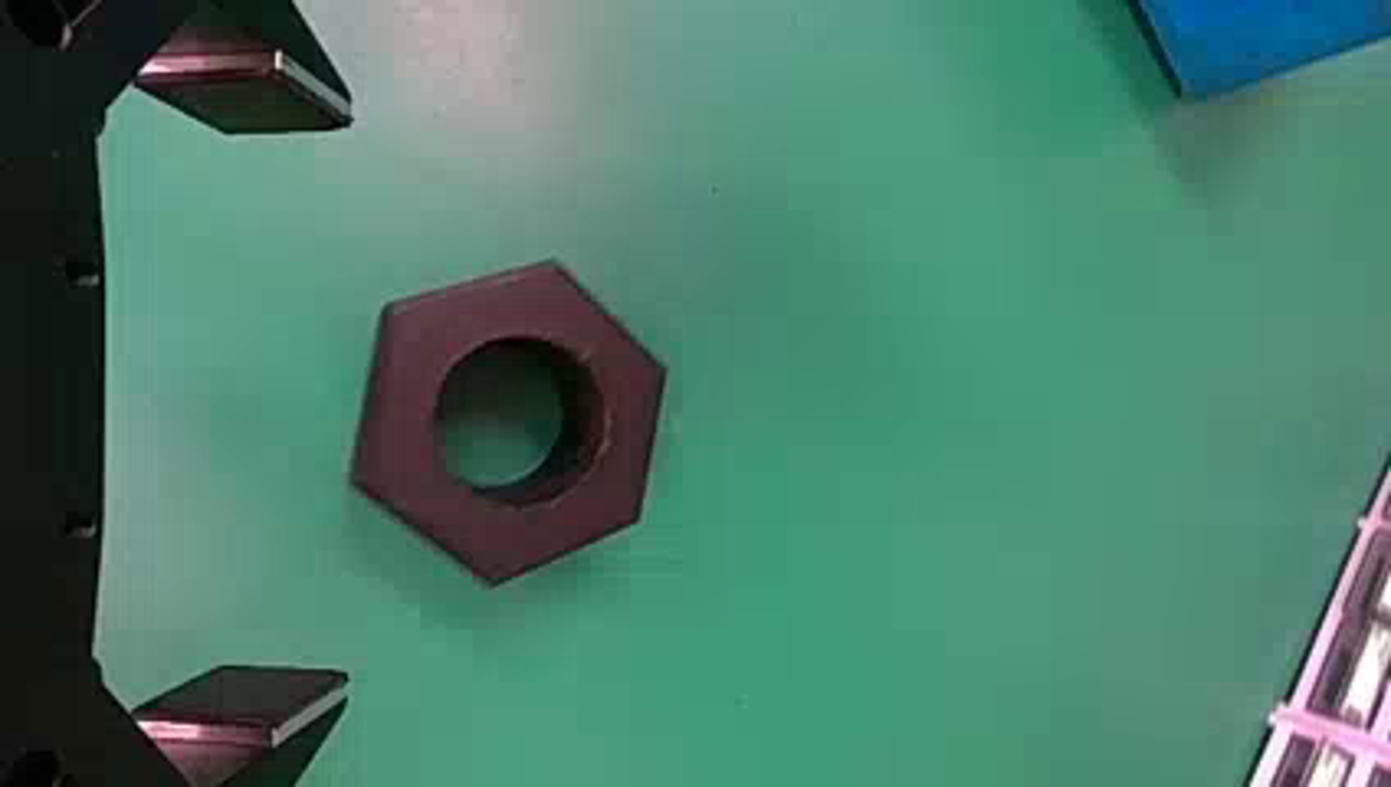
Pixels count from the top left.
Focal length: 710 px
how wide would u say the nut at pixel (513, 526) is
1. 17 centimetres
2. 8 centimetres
2.
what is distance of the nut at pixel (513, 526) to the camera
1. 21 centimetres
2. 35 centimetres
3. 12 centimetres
1.
